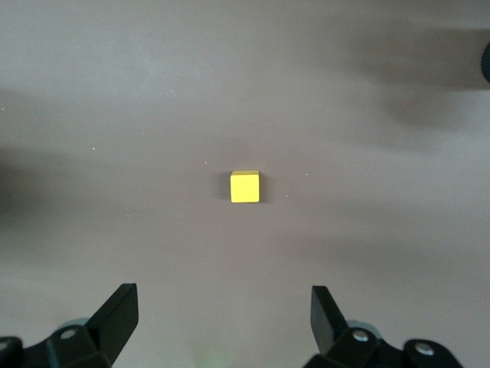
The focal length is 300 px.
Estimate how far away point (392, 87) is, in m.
0.52
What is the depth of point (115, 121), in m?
0.56
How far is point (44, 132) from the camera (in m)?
0.57
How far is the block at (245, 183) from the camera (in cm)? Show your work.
Real span: about 5.5 cm
Edge pixels: (245, 171), (245, 202)
Span in the image = 202 - 171 = 31 px
Distance from the camera = focal length * real span / span in the image = 300 * 5.5 / 31 = 53.2 cm
